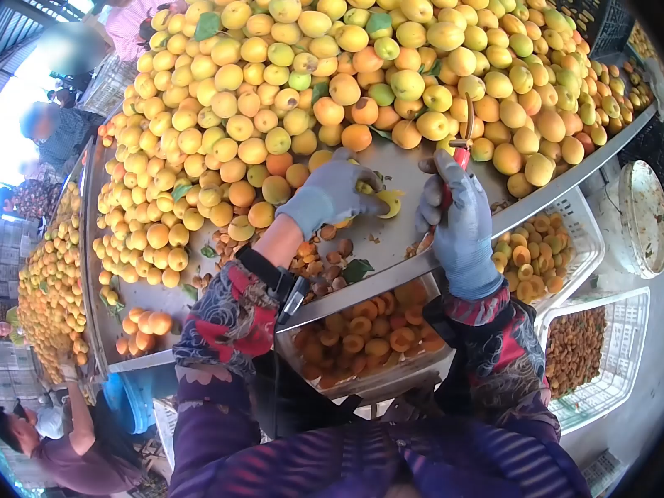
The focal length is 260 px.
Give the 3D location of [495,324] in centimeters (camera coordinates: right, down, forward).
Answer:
(17.4, 8.1, 22.1)

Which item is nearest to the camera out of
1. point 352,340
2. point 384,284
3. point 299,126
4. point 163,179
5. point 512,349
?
point 512,349

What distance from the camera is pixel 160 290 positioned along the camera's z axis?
0.50 metres

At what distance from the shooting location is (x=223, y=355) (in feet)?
0.72

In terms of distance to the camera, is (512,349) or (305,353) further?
(305,353)

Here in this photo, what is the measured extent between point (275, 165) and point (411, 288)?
0.38 m

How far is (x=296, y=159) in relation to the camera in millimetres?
419

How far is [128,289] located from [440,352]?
796 millimetres

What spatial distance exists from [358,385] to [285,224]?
15.47 inches

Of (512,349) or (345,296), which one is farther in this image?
(345,296)

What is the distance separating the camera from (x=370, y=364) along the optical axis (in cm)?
51.6

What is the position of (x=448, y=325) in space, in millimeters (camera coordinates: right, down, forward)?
(141, 92, 275)

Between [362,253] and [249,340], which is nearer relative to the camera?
[249,340]

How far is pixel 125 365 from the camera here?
0.45 metres

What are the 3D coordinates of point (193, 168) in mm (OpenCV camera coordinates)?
(-266, -155, 425)

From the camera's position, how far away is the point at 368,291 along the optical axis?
0.32 meters

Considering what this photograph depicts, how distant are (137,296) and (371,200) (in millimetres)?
632

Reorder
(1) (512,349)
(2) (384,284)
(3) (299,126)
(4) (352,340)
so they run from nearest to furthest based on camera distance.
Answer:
(1) (512,349) < (2) (384,284) < (3) (299,126) < (4) (352,340)

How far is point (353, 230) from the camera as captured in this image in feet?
1.31

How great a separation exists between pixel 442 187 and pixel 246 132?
0.32 metres

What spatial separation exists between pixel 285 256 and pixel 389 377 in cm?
36.1

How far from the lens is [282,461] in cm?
16.4

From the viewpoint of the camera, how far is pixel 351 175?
30.4 cm
